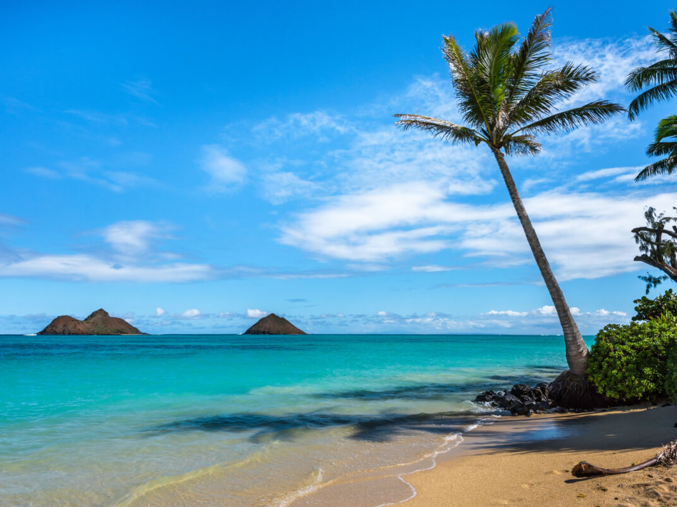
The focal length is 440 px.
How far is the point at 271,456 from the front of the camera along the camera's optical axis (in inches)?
312

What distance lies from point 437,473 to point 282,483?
2311 millimetres

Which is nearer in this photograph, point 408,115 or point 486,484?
point 486,484

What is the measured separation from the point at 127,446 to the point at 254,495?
4.02 metres

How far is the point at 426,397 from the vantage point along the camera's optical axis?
15.3 m

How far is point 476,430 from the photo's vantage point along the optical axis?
32.3 feet

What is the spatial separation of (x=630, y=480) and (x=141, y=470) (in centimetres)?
688

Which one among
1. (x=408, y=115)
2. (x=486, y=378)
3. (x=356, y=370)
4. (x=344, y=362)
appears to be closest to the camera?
(x=408, y=115)

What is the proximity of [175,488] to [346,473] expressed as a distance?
255 cm

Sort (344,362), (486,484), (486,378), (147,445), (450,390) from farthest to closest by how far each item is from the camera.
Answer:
1. (344,362)
2. (486,378)
3. (450,390)
4. (147,445)
5. (486,484)

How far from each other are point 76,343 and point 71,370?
60988 millimetres

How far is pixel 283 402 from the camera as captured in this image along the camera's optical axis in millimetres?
14378

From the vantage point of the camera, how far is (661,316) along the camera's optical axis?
41.6 feet

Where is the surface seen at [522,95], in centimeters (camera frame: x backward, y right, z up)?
(-1336, 557, 479)

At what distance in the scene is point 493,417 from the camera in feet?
37.2

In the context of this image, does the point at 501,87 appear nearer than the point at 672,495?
No

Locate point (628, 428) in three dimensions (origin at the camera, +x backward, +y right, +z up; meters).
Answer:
(-7.79, 5.10, -3.09)

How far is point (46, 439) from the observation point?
361 inches

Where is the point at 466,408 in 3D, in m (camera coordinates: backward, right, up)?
(-12.90, 3.73, -4.54)

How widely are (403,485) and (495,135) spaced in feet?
34.1

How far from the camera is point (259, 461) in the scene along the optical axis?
7668 millimetres

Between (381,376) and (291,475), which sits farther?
(381,376)

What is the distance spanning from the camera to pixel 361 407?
43.7 ft
